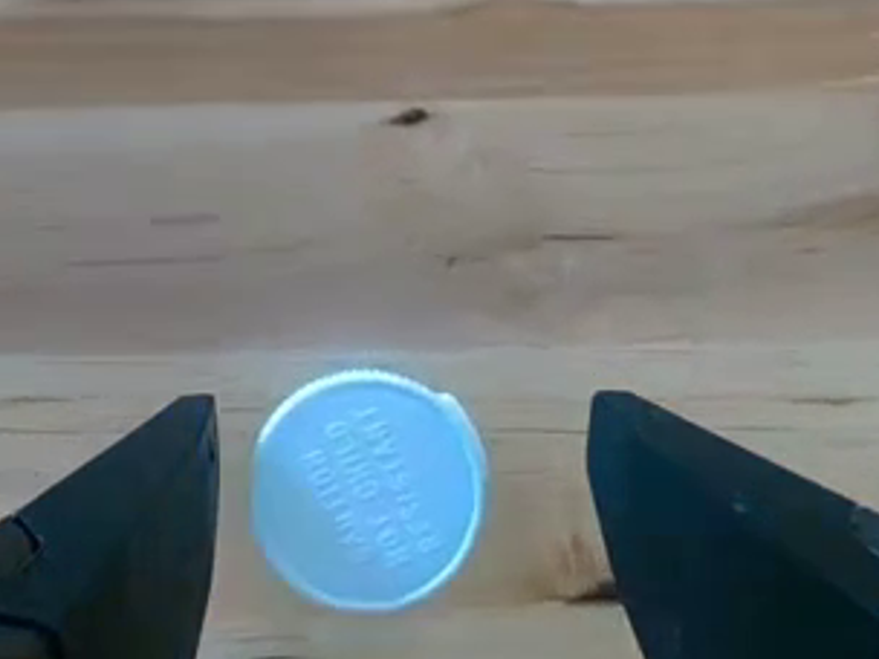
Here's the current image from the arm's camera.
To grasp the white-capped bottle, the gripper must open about 2.6 centimetres.
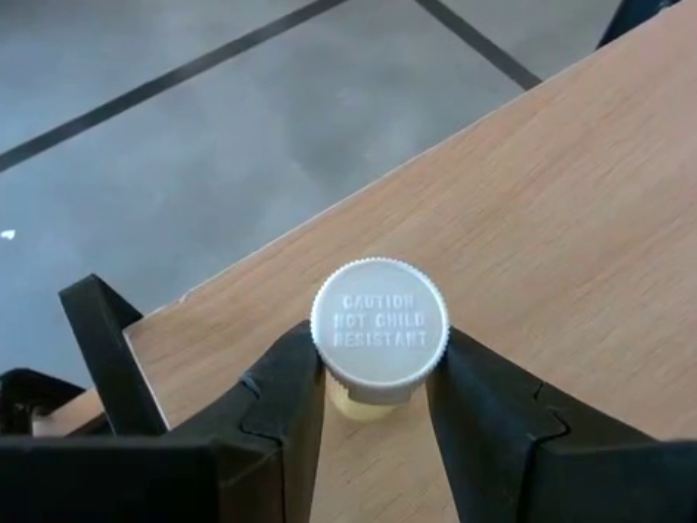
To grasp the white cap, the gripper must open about 2.7 centimetres.
